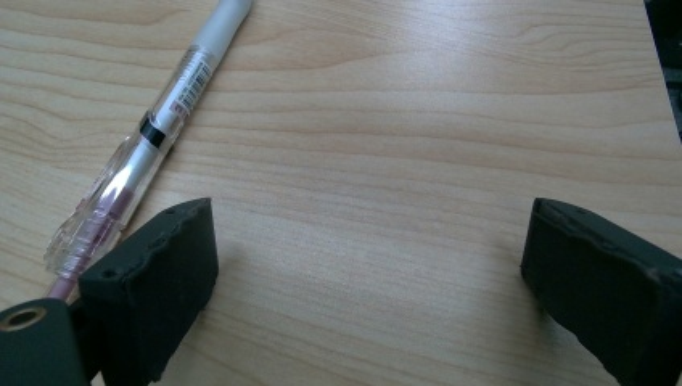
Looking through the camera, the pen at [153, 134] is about 4.3 in away.
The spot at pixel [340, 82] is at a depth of 5.2 in.
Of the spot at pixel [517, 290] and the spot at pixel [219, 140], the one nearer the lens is the spot at pixel [517, 290].
